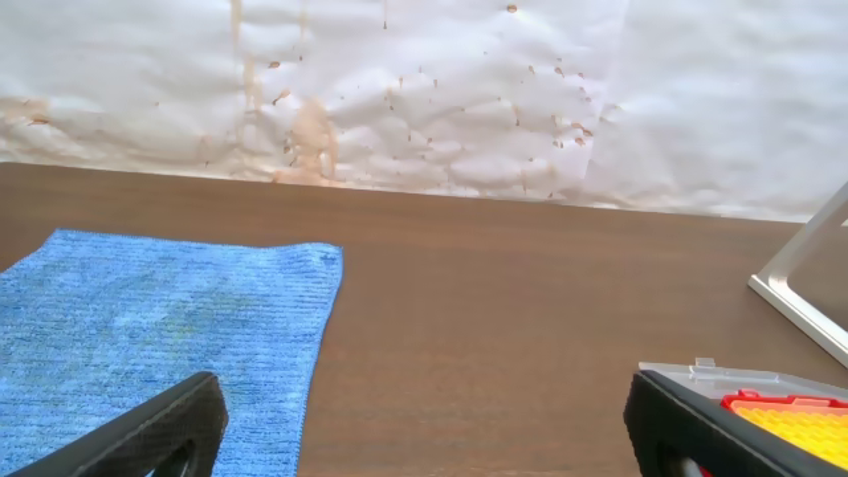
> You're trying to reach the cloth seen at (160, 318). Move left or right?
The cloth seen at (160, 318) lies to the gripper's left.
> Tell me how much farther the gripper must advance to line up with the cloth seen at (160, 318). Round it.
For the fingertips to be even with the cloth seen at (160, 318), the arm must advance 19 cm.
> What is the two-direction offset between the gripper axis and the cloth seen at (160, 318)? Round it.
In gripper coordinates, pointing the fingers straight at the cloth seen at (160, 318) calls for a shift of 22 cm to the left and 13 cm down.
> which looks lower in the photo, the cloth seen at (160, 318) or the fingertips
The fingertips are lower in the photo.
